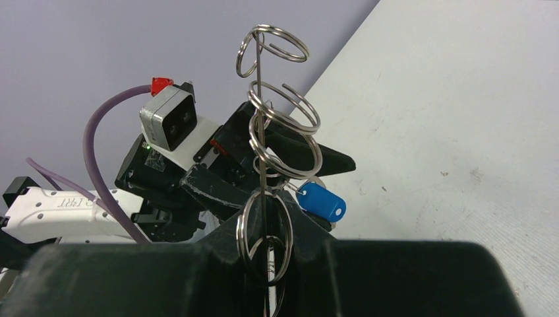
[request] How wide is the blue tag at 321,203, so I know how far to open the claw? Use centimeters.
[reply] about 2.2 centimeters
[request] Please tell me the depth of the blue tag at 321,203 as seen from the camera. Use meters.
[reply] about 0.227 meters
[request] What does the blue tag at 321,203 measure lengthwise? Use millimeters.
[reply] about 40 millimeters
